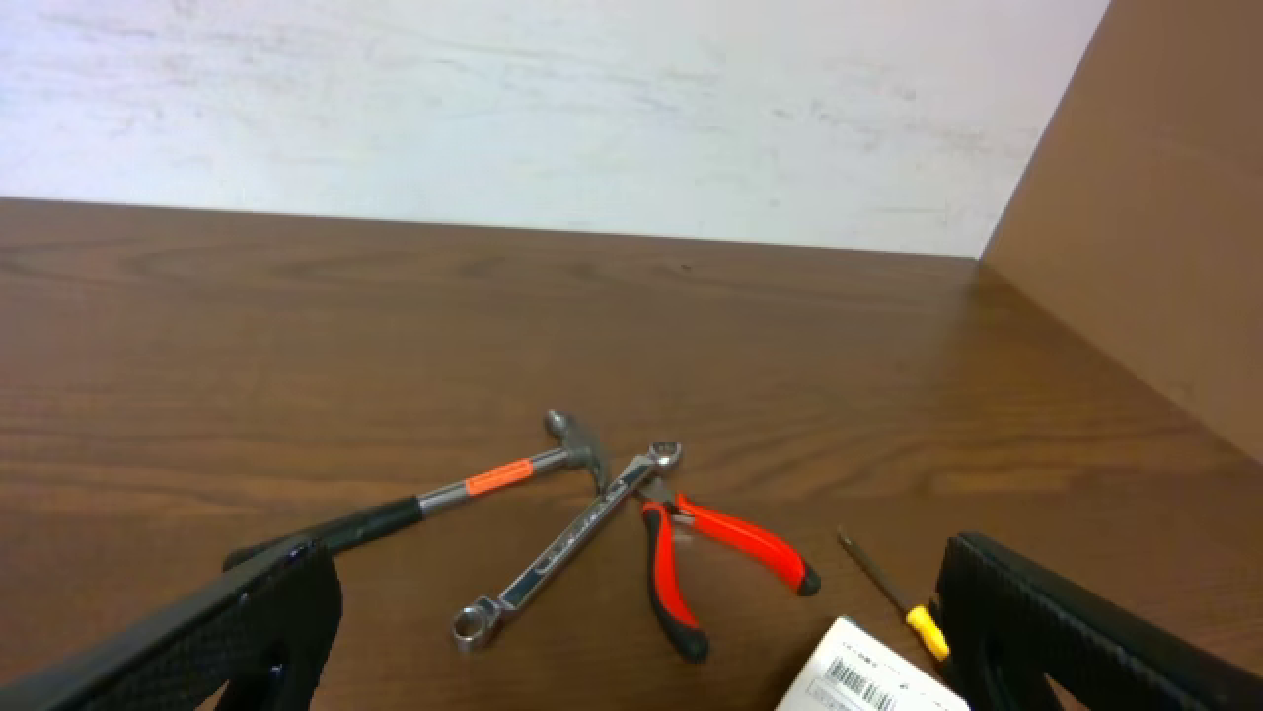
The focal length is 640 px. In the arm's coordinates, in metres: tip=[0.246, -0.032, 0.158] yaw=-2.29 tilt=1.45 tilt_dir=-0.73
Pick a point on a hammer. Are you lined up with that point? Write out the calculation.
Hammer: pixel (445, 492)
Going straight down, the gripper lands: below the image
Gap right in the image ≈ -0.072 m
Gap up in the image ≈ 0.168 m
Image right, in the arm's axes = (cos(yaw), sin(yaw)) = (cos(-2.29), sin(-2.29)) = (-0.659, -0.752)
Image up, in the arm's axes = (-sin(yaw), cos(yaw)) = (0.752, -0.659)
Move = gap right × image right + gap up × image up = -0.072 × (-0.659, -0.752) + 0.168 × (0.752, -0.659) = (0.174, -0.057) m
Goal = tip + move = (0.246, -0.032) + (0.174, -0.057) = (0.420, -0.089) m
Length of the move = √(0.174² + (-0.057)²) = 0.183 m
Lined up (within 0.02 m)? 0.183 ≥ 0.02, so no
